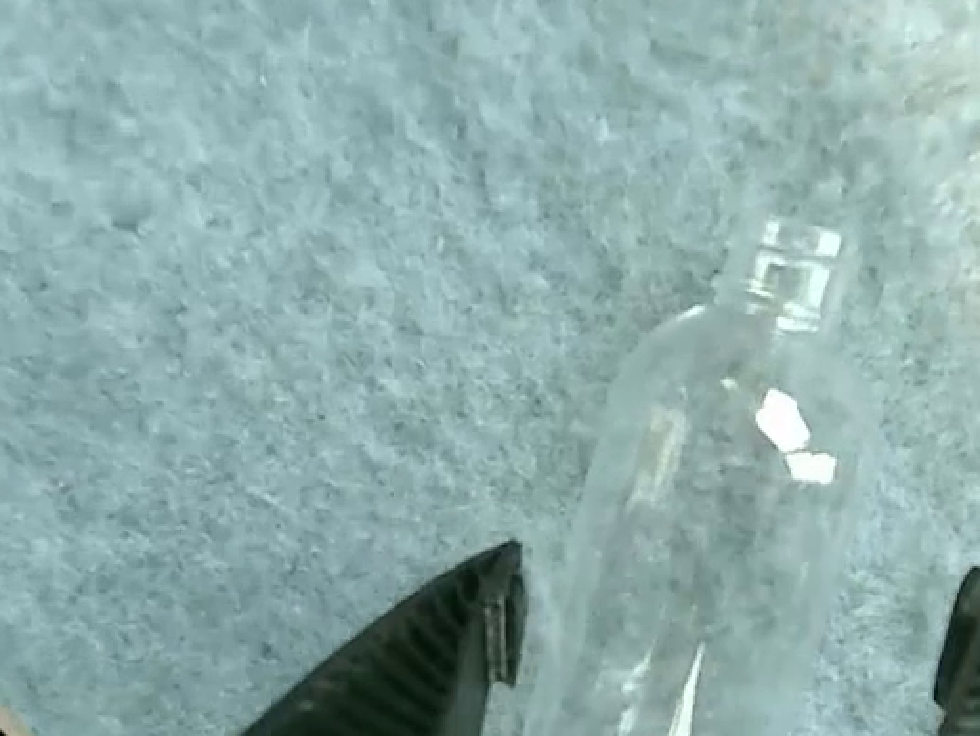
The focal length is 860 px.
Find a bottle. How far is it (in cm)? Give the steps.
Location: (715, 515)
Edge pixels: (575, 523), (834, 592)
Size in pixels = √((834 - 575)² + (592 - 523)²) = 268 px
Real size ≈ 5.0 cm
Distance from the camera = focal length · real size / size in pixels = 860 · 5.0 / 268 = 16.0 cm
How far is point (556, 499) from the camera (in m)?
0.15
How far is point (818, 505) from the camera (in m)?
0.15
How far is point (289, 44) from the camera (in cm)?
13.2
